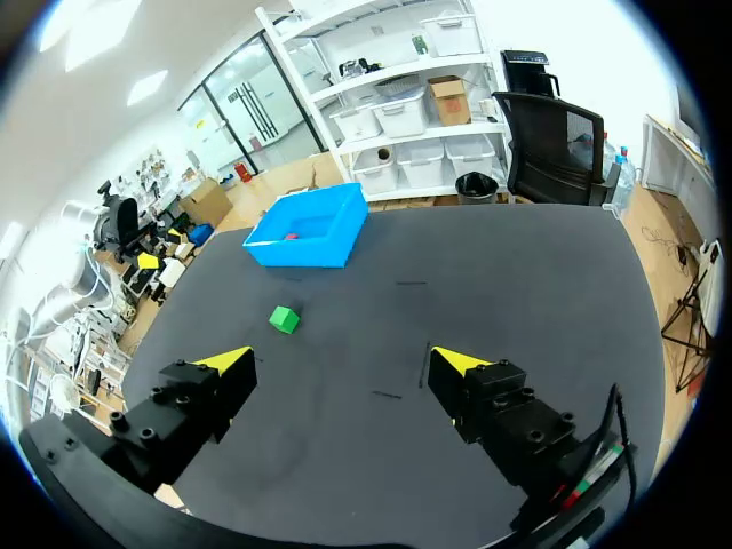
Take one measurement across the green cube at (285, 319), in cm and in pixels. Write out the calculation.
Physical size ≈ 4.5 cm
Edge pixels: (272, 311), (296, 327)
Apparent size = √((296 − 272)² + (327 − 311)²) = 29 px
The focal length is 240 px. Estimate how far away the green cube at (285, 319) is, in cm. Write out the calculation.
Distance from the camera = focal length × physical size ÷ apparent size = 240 × 4.5 ÷ 29 = 37.2 cm
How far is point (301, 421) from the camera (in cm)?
25.7
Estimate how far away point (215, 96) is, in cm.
285.8
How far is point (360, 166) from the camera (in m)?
1.617
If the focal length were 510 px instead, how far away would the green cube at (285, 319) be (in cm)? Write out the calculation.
Distance from the camera = focal length × physical size ÷ apparent size = 510 × 4.5 ÷ 29 = 79.1 cm
